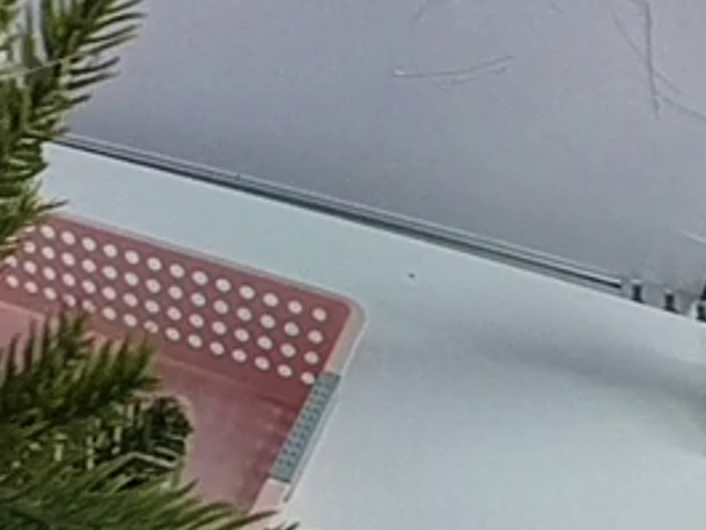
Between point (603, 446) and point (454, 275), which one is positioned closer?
point (603, 446)

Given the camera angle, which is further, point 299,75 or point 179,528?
point 299,75

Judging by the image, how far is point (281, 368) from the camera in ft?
1.78

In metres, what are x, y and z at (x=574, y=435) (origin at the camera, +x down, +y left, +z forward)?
(0.109, -0.142, 0.564)

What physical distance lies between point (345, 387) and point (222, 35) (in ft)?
1.05

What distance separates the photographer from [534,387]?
599 mm

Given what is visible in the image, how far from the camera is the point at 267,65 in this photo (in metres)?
0.73

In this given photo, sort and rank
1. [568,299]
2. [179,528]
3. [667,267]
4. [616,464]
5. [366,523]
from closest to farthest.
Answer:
[179,528]
[366,523]
[616,464]
[568,299]
[667,267]

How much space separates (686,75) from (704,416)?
26.3cm

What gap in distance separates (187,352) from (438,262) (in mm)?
228

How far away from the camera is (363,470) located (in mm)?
518

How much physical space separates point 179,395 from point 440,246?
0.27 meters

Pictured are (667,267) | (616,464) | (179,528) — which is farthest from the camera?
(667,267)

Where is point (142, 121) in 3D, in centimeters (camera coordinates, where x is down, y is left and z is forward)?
(-12.7, 18.7, 78.6)

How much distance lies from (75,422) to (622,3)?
0.60 meters

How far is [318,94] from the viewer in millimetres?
736

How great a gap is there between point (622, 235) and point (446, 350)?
0.23m

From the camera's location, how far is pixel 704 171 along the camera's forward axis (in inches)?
27.58

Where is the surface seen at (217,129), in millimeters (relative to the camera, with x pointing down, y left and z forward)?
(-117, 118, 774)

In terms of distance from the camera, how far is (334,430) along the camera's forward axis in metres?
0.54

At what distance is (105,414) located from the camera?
0.14 meters

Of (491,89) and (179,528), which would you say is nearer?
(179,528)

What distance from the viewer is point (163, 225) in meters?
0.69
